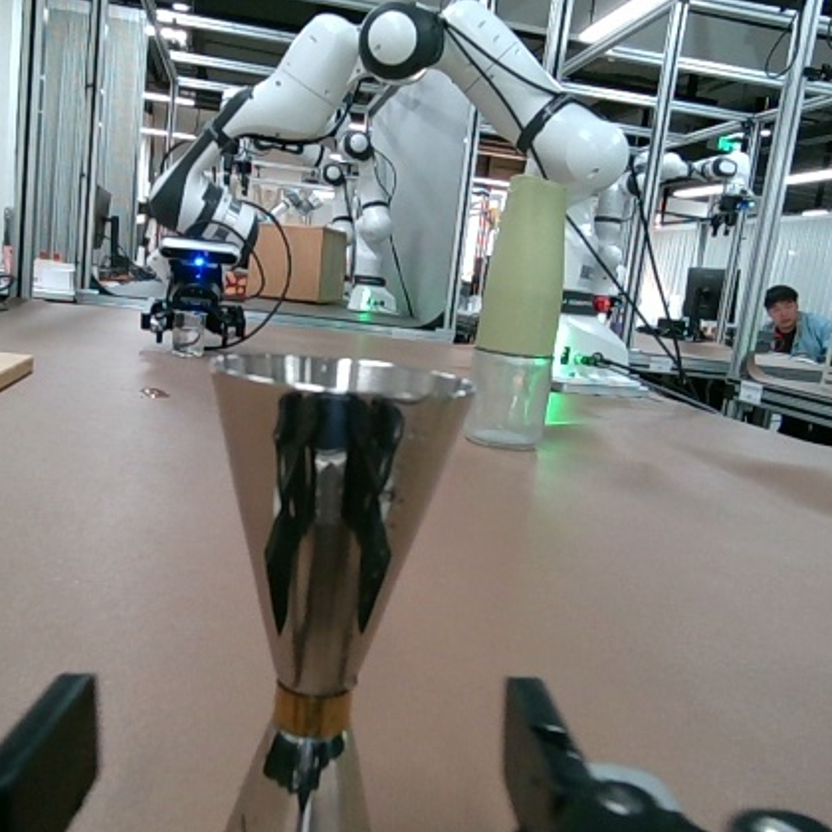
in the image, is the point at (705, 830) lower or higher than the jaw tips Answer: Lower.
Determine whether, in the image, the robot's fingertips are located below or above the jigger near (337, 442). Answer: Below.
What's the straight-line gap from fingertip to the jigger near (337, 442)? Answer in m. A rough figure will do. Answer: About 0.07 m.
